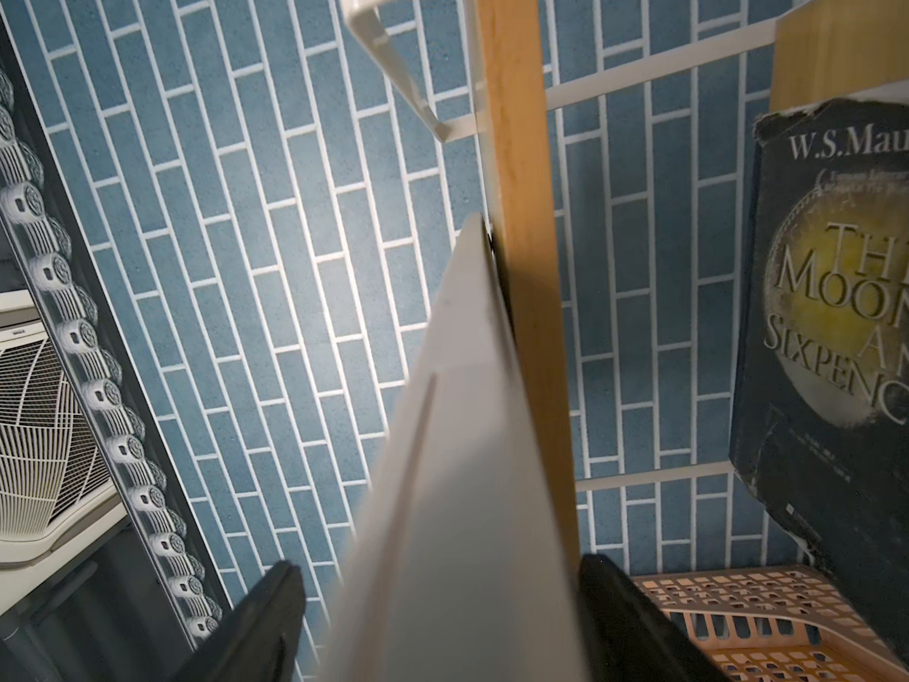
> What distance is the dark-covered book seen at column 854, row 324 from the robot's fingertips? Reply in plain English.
Around 21.7 centimetres to the dark-covered book seen at column 854, row 324.
